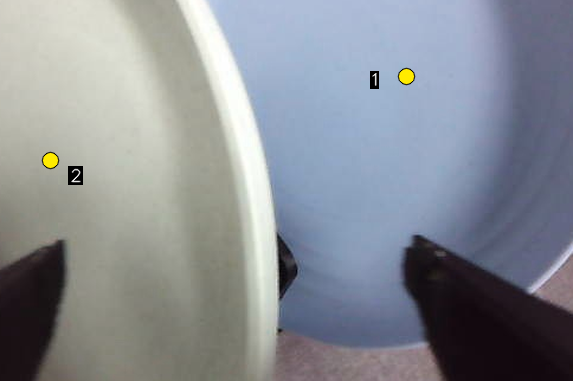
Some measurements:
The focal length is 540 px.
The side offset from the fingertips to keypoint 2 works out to 5.9 centimetres left.
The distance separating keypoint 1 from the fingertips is 9.7 centimetres.
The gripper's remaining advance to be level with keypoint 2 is 4.4 centimetres.
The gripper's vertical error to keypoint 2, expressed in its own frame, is 0.8 centimetres up.
